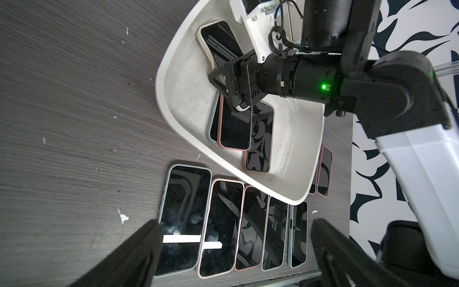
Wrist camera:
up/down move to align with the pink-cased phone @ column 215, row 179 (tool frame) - down 10.8 cm
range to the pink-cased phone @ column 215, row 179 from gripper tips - 20.4 cm
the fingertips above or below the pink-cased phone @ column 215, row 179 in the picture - below
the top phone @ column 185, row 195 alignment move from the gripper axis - left 7.6 cm, down 10.7 cm
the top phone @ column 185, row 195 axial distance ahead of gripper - 13.2 cm
